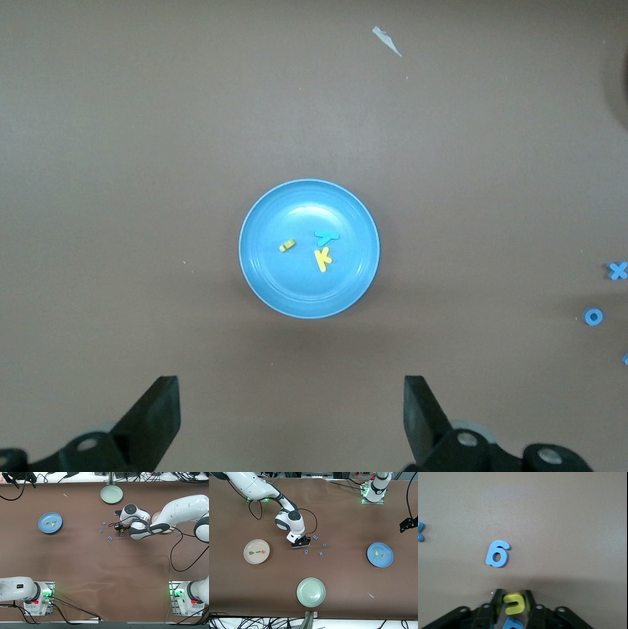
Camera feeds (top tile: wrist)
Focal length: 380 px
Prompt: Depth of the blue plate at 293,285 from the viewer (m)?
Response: 0.554

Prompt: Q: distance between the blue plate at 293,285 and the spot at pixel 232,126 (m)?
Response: 0.245

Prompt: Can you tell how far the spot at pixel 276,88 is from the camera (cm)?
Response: 53.6

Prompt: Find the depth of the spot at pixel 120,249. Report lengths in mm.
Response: 566

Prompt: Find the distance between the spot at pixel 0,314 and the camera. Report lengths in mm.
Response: 583

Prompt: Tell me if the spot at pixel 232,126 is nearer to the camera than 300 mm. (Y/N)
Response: N

